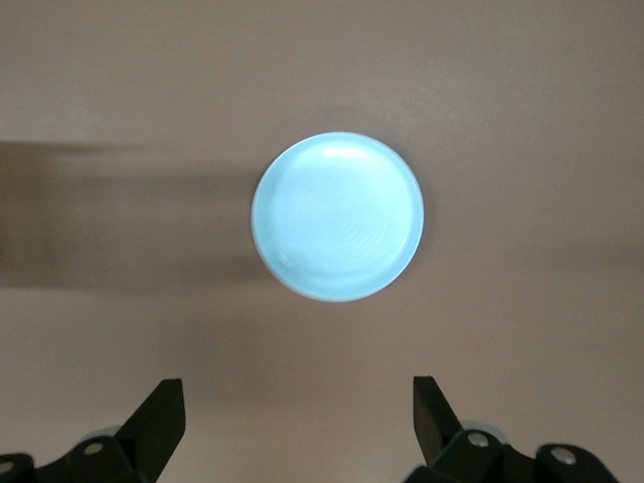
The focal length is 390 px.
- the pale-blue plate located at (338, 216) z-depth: 0.43 m.
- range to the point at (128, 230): 0.45 m.
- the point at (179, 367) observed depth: 0.49 m.
